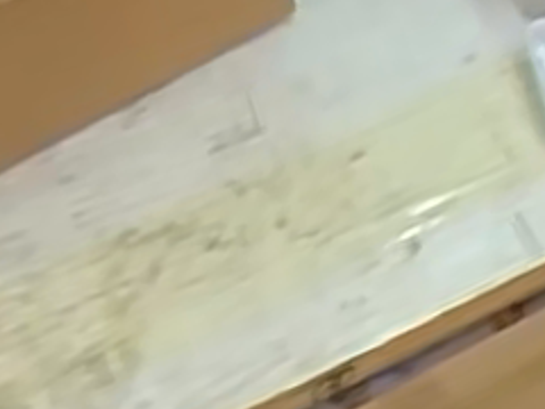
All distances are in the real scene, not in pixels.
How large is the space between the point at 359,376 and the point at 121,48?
0.400 feet

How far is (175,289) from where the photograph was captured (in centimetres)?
43.8

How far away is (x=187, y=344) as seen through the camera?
426mm

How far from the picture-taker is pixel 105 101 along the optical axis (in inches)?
18.18

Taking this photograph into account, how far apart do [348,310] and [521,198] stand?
0.210 feet

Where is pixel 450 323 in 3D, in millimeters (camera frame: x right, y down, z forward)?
(52, 35, 431)

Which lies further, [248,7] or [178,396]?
[248,7]

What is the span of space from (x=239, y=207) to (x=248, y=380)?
5.8 cm

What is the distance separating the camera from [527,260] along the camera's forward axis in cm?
43.0

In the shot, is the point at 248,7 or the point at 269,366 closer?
the point at 269,366

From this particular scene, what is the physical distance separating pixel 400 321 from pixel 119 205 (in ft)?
0.311

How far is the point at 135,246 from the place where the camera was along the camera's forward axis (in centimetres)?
44.6

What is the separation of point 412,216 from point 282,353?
0.059 meters

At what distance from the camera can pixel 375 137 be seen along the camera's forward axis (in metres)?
0.460

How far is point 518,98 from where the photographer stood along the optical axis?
1.514 ft

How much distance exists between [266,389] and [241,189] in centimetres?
6.7

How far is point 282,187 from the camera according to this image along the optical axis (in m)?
0.452

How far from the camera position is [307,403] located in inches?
16.66

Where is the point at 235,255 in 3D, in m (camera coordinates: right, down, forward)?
(-0.011, 0.015, 0.442)

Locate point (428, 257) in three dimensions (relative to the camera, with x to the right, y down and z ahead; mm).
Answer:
(46, 16, 434)
